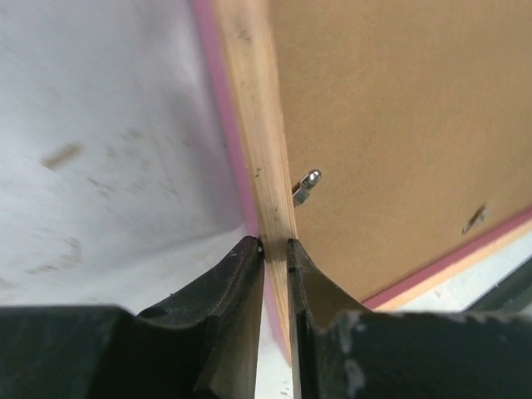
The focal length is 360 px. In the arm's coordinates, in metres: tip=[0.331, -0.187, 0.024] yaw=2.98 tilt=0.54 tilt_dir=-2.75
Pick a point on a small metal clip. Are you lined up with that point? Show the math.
Small metal clip: at (307, 183)
Where the gripper would land: (271, 243)
Error right in the image ≈ 0.024 m
Error up in the image ≈ 0.015 m
Image right, in the arm's axes = (cos(yaw), sin(yaw)) = (cos(2.98), sin(2.98)) = (-0.987, 0.161)
Image up, in the arm's axes = (-sin(yaw), cos(yaw)) = (-0.161, -0.987)
Move = error right × image right + error up × image up = 0.024 × (-0.987, 0.161) + 0.015 × (-0.161, -0.987) = (-0.026, -0.011) m
Goal = tip + move = (0.331, -0.187) + (-0.026, -0.011) = (0.305, -0.198) m
Distance to move = √((-0.026)² + (-0.011)²) = 0.028 m
Lined up (within 0.02 m)? 0.028 ≥ 0.02, so no
